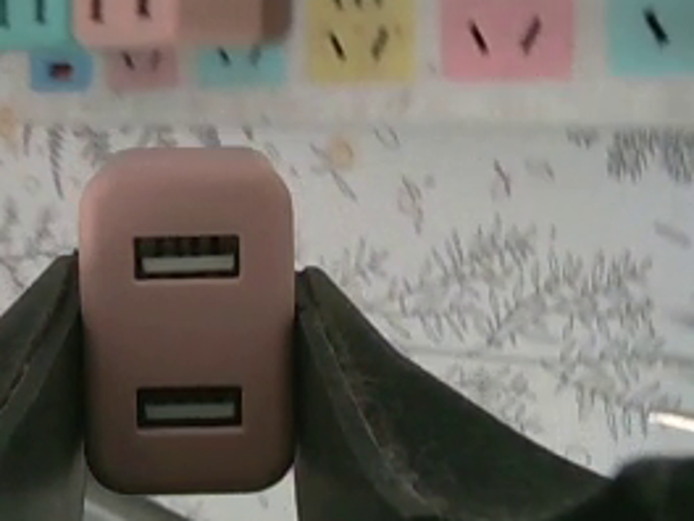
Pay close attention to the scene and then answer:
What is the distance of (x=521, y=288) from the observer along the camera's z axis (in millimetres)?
286

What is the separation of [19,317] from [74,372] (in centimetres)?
1.8

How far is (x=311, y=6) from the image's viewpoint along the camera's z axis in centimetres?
27.6

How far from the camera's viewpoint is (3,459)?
79 mm

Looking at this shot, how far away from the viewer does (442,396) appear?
0.097 metres

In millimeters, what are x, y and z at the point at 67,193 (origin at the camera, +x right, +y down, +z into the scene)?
(-110, -26, 398)

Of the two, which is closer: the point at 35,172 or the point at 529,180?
the point at 529,180

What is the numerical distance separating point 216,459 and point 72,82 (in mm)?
245

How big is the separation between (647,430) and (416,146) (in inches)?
3.74

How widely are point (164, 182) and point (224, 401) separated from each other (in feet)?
0.088

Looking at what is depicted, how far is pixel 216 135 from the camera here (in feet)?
1.046

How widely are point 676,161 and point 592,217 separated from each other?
0.025 m

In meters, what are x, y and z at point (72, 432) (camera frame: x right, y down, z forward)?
(-0.023, 0.014, 0.085)

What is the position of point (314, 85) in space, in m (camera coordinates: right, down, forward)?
(-0.009, -0.048, 0.279)

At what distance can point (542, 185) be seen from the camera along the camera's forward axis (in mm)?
278

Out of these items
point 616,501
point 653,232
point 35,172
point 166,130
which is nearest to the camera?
point 616,501

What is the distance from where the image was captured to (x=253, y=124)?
30.1 cm

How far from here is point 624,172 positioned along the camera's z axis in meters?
0.264

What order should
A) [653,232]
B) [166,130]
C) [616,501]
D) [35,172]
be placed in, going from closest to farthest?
1. [616,501]
2. [653,232]
3. [166,130]
4. [35,172]

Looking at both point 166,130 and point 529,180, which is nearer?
point 529,180

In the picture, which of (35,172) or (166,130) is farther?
(35,172)

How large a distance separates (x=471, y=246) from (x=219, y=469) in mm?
178

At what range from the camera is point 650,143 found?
25.9 cm
